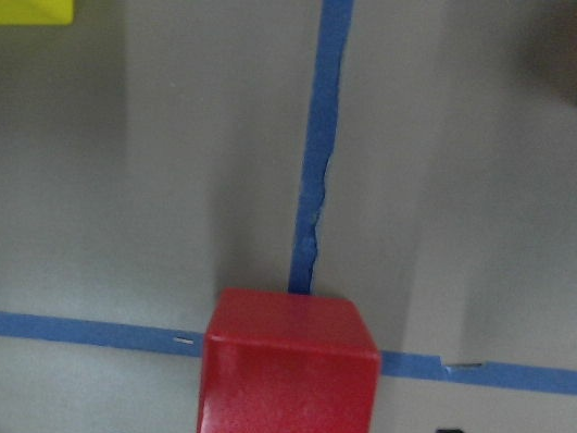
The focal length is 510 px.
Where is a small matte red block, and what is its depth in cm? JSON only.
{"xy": [292, 361], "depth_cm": 14.0}
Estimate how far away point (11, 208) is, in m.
0.18
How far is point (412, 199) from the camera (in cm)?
17.6
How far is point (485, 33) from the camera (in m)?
0.16
